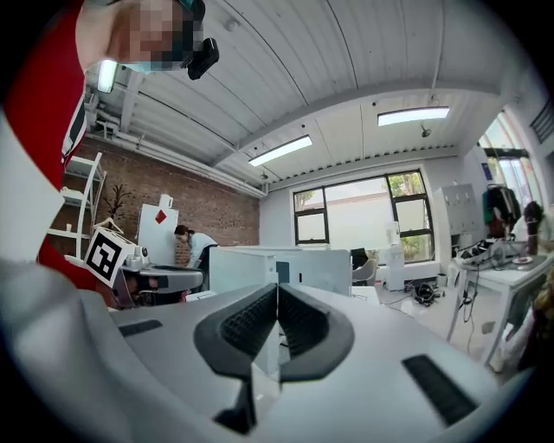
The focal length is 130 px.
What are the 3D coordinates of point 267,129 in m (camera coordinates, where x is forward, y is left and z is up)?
(1.773, 0.166, 1.382)

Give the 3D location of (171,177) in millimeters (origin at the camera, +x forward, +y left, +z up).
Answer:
(1981, 1973, 771)

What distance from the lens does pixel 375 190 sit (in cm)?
264.2

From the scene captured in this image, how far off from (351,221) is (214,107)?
11.257 feet

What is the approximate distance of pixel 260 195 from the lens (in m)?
3.796

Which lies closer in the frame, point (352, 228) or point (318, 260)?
point (318, 260)

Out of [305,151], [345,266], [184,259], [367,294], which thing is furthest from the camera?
[305,151]

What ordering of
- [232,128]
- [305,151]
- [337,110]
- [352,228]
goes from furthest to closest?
[352,228]
[305,151]
[232,128]
[337,110]

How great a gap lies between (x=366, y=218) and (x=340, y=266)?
3.150 metres

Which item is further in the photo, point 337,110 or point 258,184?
point 258,184

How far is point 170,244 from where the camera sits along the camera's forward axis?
1.456 metres

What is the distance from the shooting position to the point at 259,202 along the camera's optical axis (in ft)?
13.549

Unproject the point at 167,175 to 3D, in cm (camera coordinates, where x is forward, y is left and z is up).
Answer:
(191.3, 202.7, 80.9)

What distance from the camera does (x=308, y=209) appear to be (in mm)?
3483

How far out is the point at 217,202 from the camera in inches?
112.44

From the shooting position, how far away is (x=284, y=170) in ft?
10.316

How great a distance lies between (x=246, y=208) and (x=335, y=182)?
250.6 centimetres

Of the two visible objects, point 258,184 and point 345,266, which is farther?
point 258,184

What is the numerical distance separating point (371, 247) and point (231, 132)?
142.89 inches

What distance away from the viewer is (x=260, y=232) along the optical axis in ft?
12.930

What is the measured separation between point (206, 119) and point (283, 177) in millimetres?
2352

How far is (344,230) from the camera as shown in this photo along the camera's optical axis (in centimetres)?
293.6

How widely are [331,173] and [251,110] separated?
2246mm
